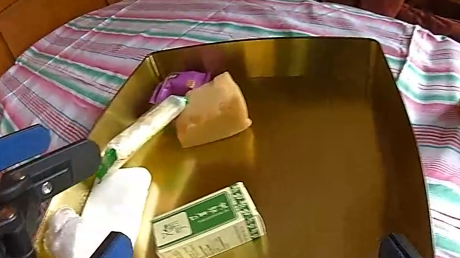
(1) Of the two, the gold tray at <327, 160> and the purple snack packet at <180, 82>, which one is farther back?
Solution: the purple snack packet
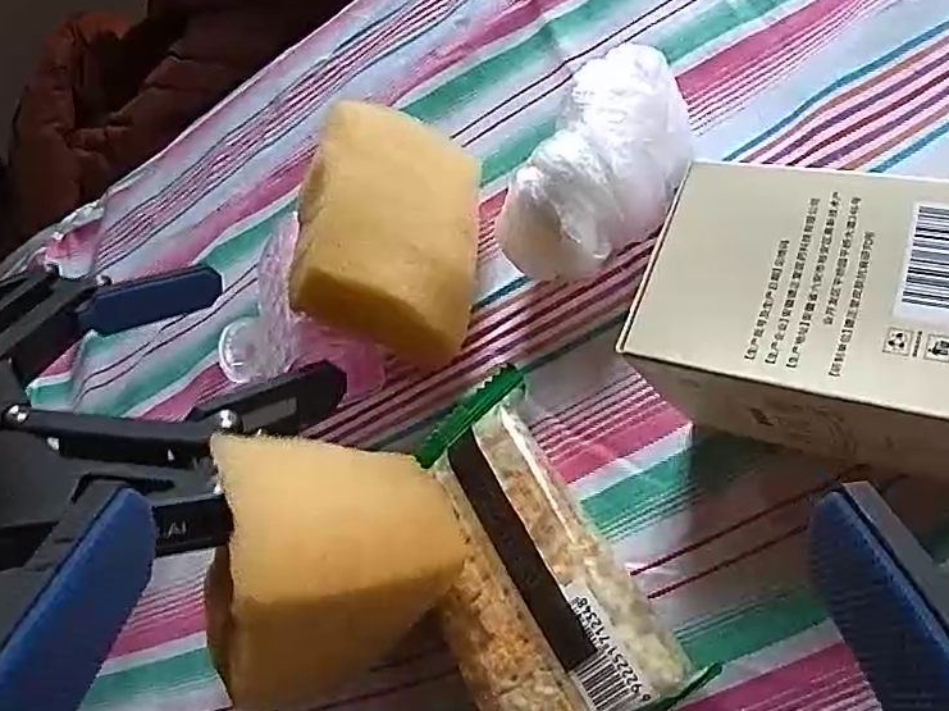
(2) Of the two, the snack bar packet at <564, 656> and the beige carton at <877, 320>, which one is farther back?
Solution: the snack bar packet
